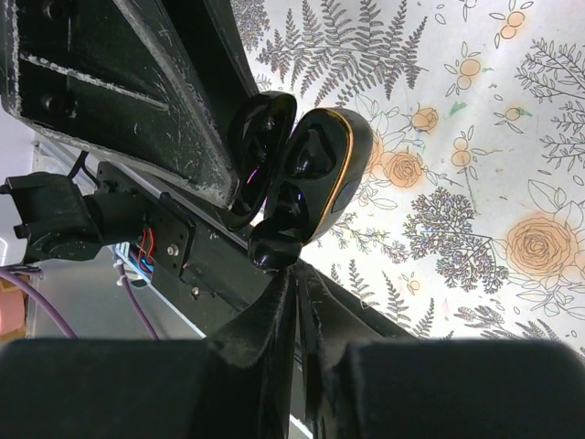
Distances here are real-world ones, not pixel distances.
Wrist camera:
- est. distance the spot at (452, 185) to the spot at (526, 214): 5.1 centimeters
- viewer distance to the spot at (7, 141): 63.9 centimeters
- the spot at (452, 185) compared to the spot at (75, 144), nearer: the spot at (75, 144)
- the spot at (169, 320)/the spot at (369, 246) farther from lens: the spot at (169, 320)
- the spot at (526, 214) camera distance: 25.7 centimeters
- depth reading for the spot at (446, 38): 27.3 centimeters
